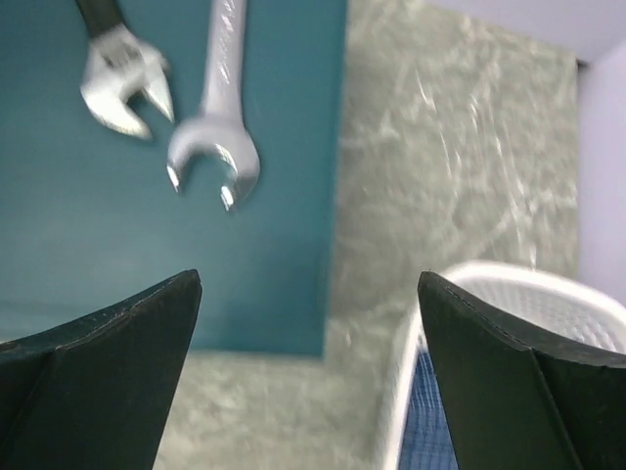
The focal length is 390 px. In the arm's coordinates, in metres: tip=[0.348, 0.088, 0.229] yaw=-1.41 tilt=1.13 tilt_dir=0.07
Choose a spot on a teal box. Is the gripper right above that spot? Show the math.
Teal box: pixel (96, 227)
Where the gripper would land: (289, 294)
Offset right in the picture ≈ -0.100 m
Offset up in the picture ≈ 0.031 m
Picture right, in the arm's axes = (cos(yaw), sin(yaw)) = (cos(-1.41), sin(-1.41)) = (0.160, -0.987)
Picture up, in the arm's axes = (-sin(yaw), cos(yaw)) = (0.987, 0.160)
Move = offset right × picture right + offset up × picture up = -0.100 × (0.160, -0.987) + 0.031 × (0.987, 0.160) = (0.015, 0.104) m
Goal = tip + move = (0.348, 0.088) + (0.015, 0.104) = (0.363, 0.192) m
Distance to move = √(0.015² + 0.104²) = 0.105 m
Lined up (within 0.02 m)? 0.105 ≥ 0.02, so no
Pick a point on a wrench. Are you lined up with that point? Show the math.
Wrench: pixel (124, 66)
Where the gripper would land: (289, 294)
Offset right in the picture ≈ -0.097 m
Offset up in the picture ≈ 0.122 m
Picture right, in the arm's axes = (cos(yaw), sin(yaw)) = (cos(-1.41), sin(-1.41)) = (0.160, -0.987)
Picture up, in the arm's axes = (-sin(yaw), cos(yaw)) = (0.987, 0.160)
Move = offset right × picture right + offset up × picture up = -0.097 × (0.160, -0.987) + 0.122 × (0.987, 0.160) = (0.105, 0.115) m
Goal = tip + move = (0.348, 0.088) + (0.105, 0.115) = (0.453, 0.203) m
Distance to move = √(0.105² + 0.115²) = 0.156 m
Lined up (within 0.02 m)? 0.156 ≥ 0.02, so no
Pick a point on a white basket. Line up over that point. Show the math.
White basket: pixel (561, 305)
Where the gripper would land: (289, 294)
Offset right in the picture ≈ 0.258 m
Offset up in the picture ≈ 0.005 m, ignoring height (the point only appears below the landing spot because of the viewpoint)
Picture right, in the arm's axes = (cos(yaw), sin(yaw)) = (cos(-1.41), sin(-1.41)) = (0.160, -0.987)
Picture up, in the arm's axes = (-sin(yaw), cos(yaw)) = (0.987, 0.160)
Move = offset right × picture right + offset up × picture up = 0.258 × (0.160, -0.987) + 0.005 × (0.987, 0.160) = (0.046, -0.254) m
Goal = tip + move = (0.348, 0.088) + (0.046, -0.254) = (0.394, -0.166) m
Distance to move = √(0.046² + (-0.254)²) = 0.258 m
Lined up before moving (within 0.02 m)? 0.258 ≥ 0.02, so no
